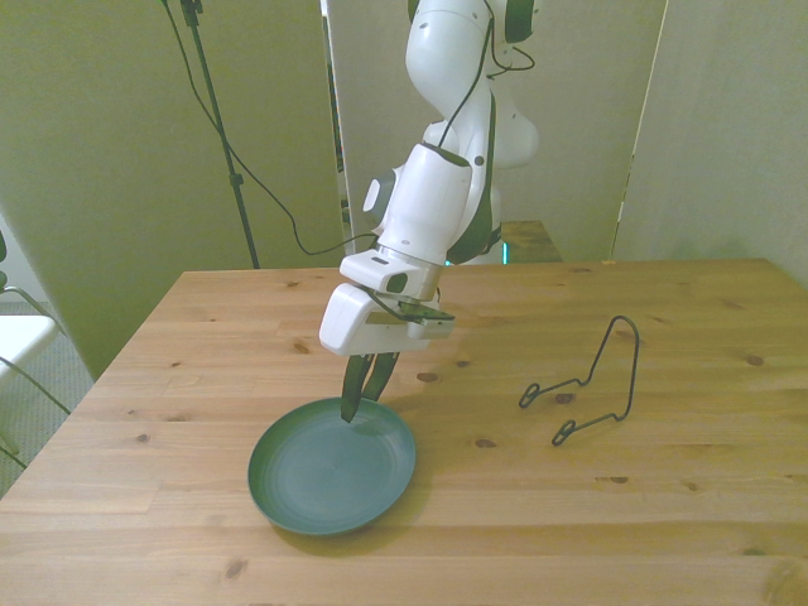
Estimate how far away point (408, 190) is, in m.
0.557
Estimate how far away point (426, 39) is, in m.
0.654
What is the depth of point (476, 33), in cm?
66.2
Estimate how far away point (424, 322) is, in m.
0.664
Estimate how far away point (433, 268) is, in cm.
57.3
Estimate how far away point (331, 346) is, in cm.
53.4
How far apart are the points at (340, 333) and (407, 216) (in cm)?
15.2
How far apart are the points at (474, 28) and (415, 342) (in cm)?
42.5
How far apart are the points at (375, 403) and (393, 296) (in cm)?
17.0
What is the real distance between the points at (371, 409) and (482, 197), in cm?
32.3
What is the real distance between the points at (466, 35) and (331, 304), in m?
0.406
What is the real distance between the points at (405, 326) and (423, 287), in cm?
7.1
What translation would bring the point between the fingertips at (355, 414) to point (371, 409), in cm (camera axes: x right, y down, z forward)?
2.0, -0.4, 1.0
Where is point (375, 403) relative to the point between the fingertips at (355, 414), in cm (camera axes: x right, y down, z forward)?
2.5, -1.2, 1.1
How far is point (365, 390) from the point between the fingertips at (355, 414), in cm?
3.4
